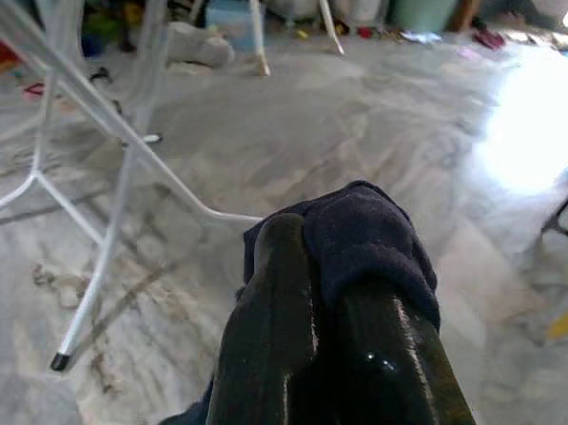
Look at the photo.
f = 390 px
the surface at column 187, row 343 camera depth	32 inches
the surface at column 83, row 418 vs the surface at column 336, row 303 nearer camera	The surface at column 336, row 303
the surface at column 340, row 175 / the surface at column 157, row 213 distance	23 inches
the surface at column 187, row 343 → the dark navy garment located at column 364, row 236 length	32 inches
